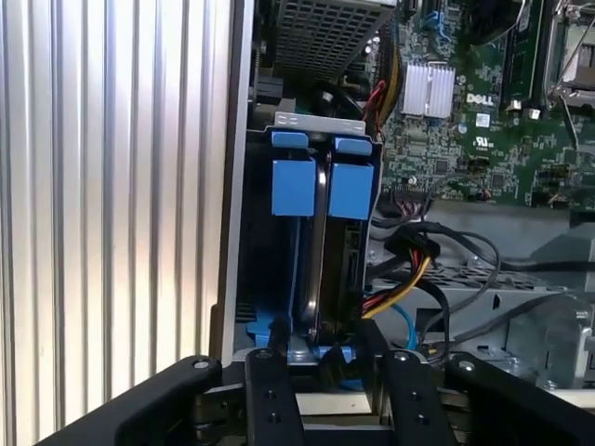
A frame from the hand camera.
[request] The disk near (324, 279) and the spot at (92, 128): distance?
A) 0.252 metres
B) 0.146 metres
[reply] A)
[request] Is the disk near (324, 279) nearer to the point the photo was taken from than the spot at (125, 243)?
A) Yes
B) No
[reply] A)
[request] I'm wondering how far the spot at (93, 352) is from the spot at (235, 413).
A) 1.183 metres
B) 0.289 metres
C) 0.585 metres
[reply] B)
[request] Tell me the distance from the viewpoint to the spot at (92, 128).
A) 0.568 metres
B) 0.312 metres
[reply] B)
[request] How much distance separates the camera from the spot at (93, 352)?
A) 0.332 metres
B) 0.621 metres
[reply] A)
